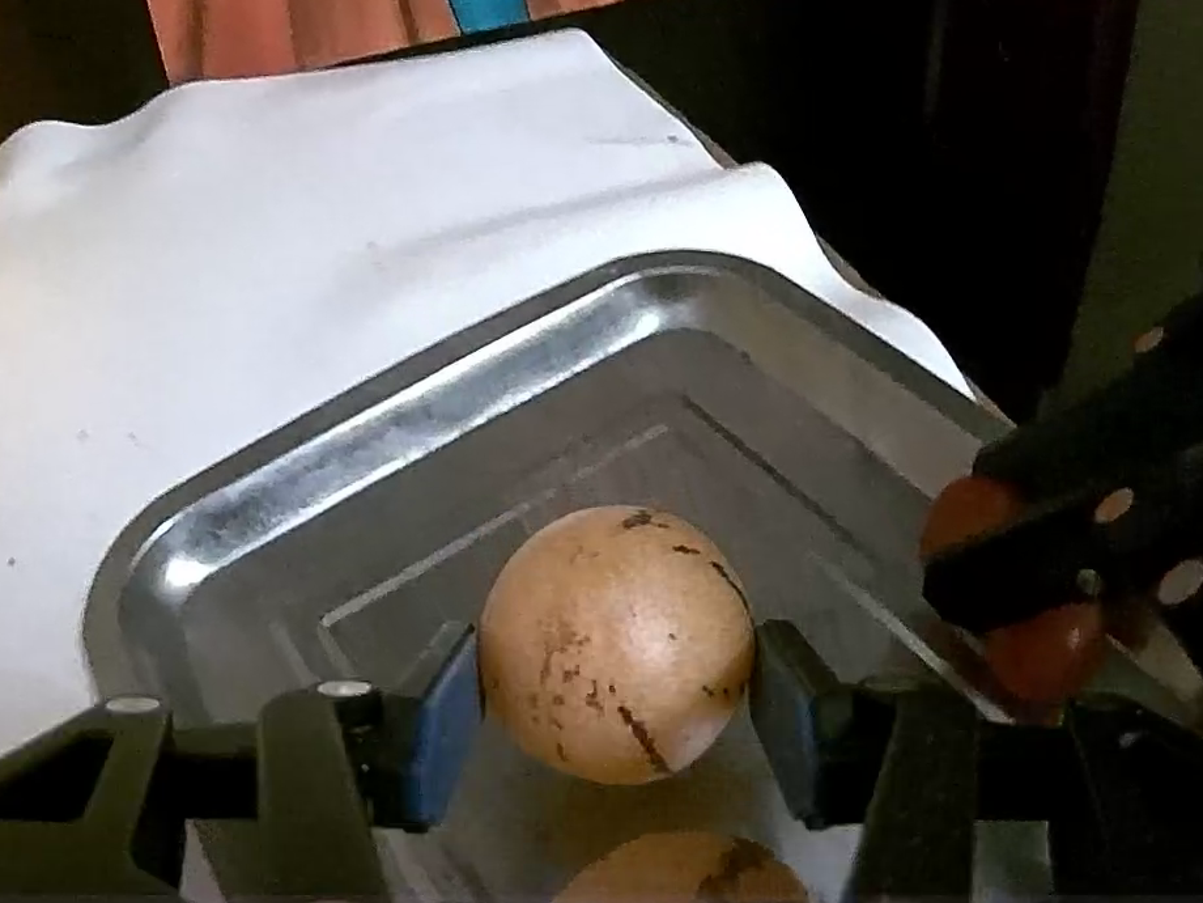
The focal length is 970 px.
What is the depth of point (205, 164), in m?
0.410
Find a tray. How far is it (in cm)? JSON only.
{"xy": [689, 385], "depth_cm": 25.6}
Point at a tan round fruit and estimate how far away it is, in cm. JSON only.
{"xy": [617, 622], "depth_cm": 13.9}
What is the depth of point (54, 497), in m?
0.251
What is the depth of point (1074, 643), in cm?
16.0
